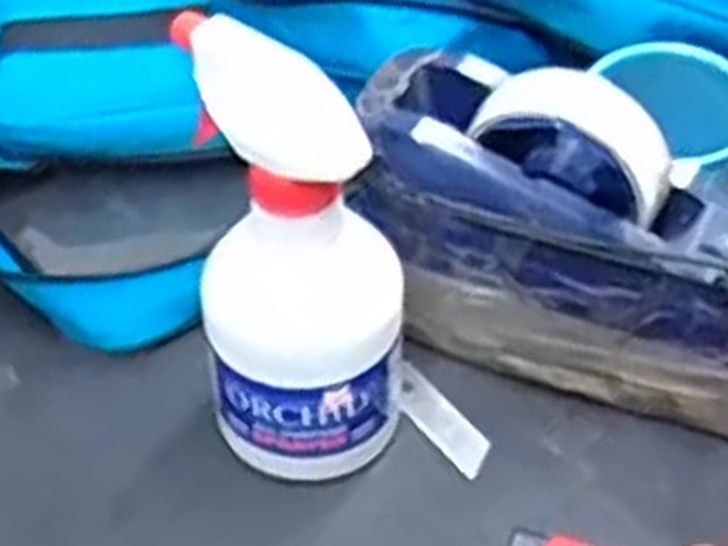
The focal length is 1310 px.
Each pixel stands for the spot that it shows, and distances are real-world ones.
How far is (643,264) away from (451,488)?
0.120m

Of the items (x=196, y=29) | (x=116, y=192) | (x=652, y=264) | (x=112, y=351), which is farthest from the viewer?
(x=116, y=192)

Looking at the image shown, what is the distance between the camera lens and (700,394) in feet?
1.800

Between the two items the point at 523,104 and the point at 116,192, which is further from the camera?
the point at 116,192

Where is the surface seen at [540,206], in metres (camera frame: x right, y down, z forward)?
(0.070, -0.026, 0.529)

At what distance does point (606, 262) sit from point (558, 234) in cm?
2.2

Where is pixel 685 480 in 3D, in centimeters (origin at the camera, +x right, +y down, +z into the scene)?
(13.0, 8.4, 54.2)

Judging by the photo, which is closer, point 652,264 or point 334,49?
point 652,264

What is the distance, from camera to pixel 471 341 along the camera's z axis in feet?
1.897

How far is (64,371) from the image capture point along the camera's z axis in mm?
586

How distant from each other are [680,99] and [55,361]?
0.317 meters

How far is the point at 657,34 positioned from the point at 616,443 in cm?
19.1

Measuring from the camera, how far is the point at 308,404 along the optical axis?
1.667ft

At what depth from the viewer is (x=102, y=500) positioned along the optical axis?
54.5 cm

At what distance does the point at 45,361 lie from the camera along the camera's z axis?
590 mm

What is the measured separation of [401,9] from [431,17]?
1.4 cm

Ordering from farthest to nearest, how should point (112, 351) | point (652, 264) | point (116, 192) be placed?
point (116, 192)
point (112, 351)
point (652, 264)

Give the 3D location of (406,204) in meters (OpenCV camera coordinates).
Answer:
(0.017, -0.028, 0.543)

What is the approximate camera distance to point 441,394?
0.577 meters

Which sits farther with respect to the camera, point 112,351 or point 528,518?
point 112,351

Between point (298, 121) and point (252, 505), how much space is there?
0.179 meters

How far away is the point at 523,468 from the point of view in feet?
1.824

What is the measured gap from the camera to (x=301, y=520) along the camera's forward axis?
53.8cm
